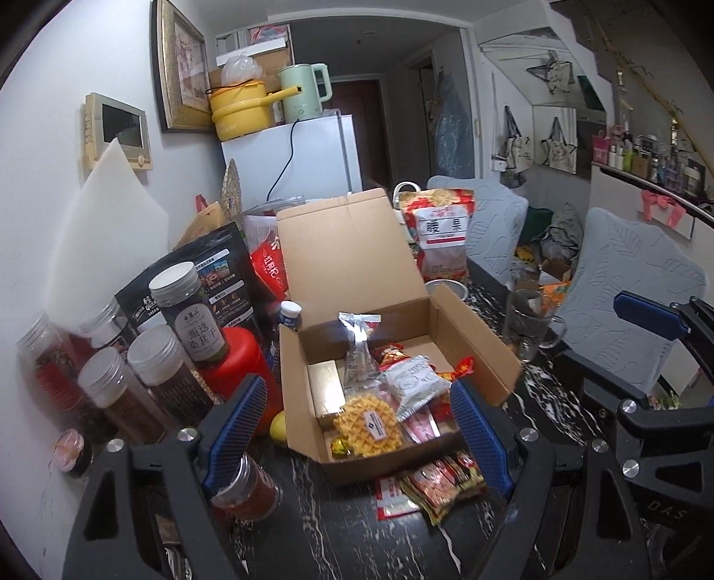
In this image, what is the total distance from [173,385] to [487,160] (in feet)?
7.199

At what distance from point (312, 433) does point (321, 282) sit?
26.0cm

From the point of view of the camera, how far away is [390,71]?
281.3 cm

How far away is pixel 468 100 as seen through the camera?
160.8 centimetres

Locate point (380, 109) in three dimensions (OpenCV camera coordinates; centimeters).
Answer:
(33.3, -253.4, 329.2)

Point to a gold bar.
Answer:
[325, 390]

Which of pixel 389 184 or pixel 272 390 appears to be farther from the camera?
pixel 389 184

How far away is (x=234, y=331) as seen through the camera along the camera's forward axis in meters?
0.349

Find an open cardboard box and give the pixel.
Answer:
(483,339)

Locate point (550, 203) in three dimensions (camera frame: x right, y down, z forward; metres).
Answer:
(1.632, -0.751, 1.840)

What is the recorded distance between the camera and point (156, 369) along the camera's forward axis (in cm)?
20.1

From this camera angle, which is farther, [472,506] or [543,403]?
[543,403]

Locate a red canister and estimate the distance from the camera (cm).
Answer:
(235,367), 30.3 cm

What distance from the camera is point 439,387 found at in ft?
1.120

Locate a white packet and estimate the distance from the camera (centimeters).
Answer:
(413,381), 35.2 centimeters

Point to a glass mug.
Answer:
[528,323]

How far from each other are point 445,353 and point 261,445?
337 millimetres

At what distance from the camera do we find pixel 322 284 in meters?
0.471

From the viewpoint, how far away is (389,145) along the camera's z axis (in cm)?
352.7

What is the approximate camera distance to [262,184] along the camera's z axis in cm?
97.2

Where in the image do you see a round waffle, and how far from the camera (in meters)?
(368, 424), 0.323 meters

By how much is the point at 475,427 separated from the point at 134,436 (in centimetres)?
31.1

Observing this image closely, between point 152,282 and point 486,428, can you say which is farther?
point 152,282
